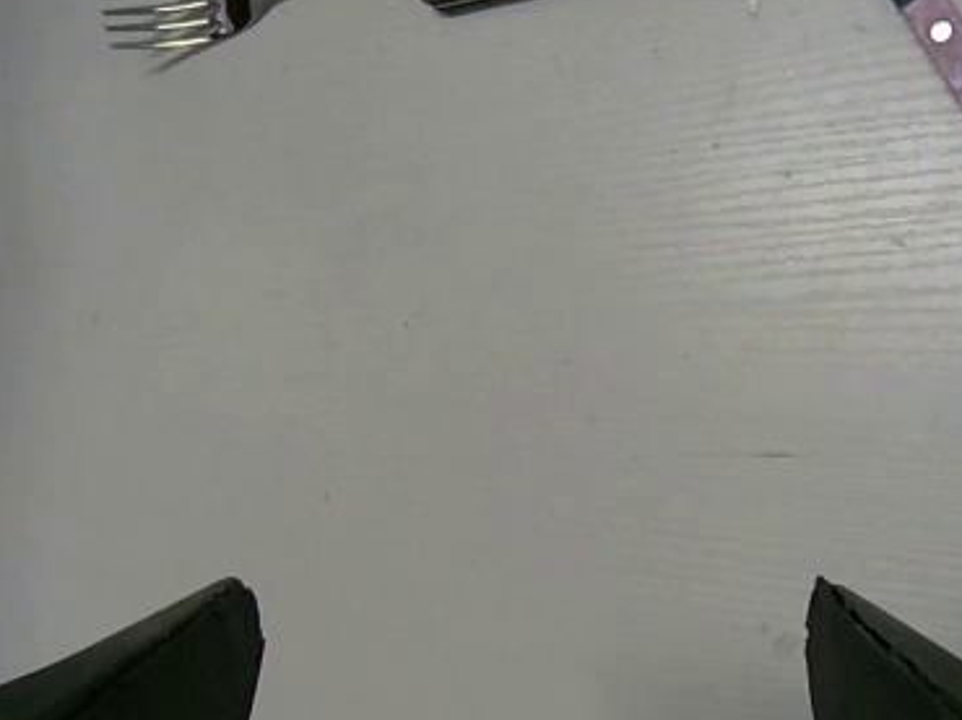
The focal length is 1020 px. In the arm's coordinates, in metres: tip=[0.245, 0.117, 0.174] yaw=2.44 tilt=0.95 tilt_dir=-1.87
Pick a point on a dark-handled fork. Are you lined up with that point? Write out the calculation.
Dark-handled fork: pixel (191, 14)
Going straight down, the gripper lands at: (825, 531)
Offset right in the image ~ -0.247 m
Offset up in the image ~ 0.191 m
Image right, in the arm's axes = (cos(yaw), sin(yaw)) = (cos(2.44), sin(2.44)) = (-0.764, 0.645)
Image up, in the arm's axes = (-sin(yaw), cos(yaw)) = (-0.645, -0.764)
Move = offset right * image right + offset up * image up = -0.247 * (-0.764, 0.645) + 0.191 * (-0.645, -0.764) = (0.066, -0.305) m
Goal = tip + move = (0.245, 0.117) + (0.066, -0.305) = (0.311, -0.188) m
Length of the move = sqrt(0.066**2 + (-0.305)**2) = 0.312 m
Lined up (within 0.02 m)? 0.312 >= 0.02, so no
